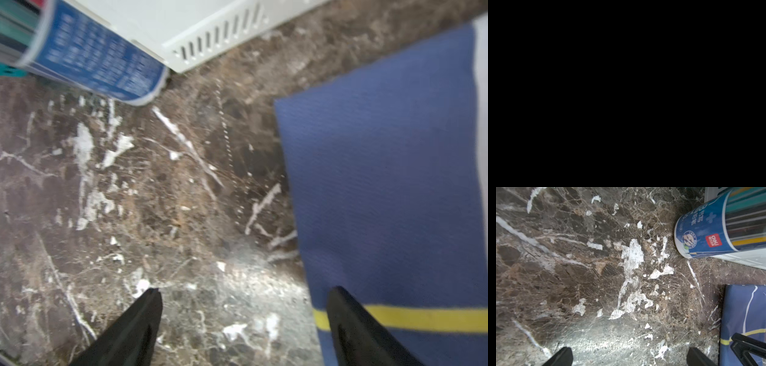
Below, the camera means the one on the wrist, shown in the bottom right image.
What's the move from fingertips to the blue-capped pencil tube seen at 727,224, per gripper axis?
9.9 cm to the right, then 7.9 cm up, then 7.7 cm forward.
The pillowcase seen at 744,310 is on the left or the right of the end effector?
Right.
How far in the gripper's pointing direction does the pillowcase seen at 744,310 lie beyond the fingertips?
14.7 cm.
